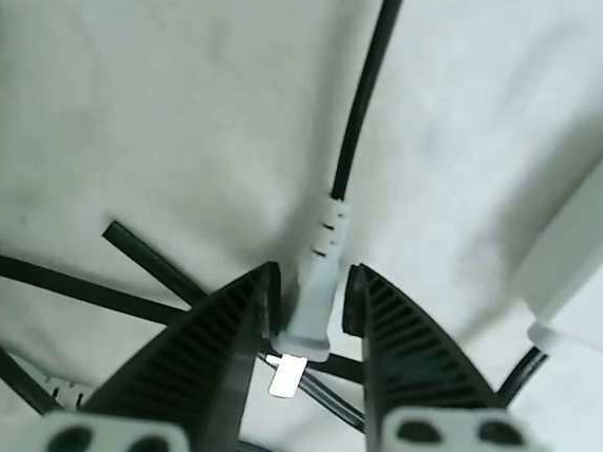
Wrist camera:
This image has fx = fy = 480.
**Question:** What distance is the white plug at (312, 300) from the camera at? I need it in cm. A rough figure will do. Answer in JSON.
**Answer:** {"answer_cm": 13}

**Question:** What's the camera's distance to pixel (253, 49)? I need it in cm. A rough figure will do. Answer in JSON.
**Answer:** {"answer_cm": 11}

**Question:** Need depth of pixel (359, 415) from the camera. I need it in cm. A rough figure will do. Answer in JSON.
**Answer:** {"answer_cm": 15}

**Question:** Which is further into the scene, pixel (35, 289) or pixel (4, 117)? Answer in JSON.
**Answer:** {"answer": "pixel (35, 289)"}

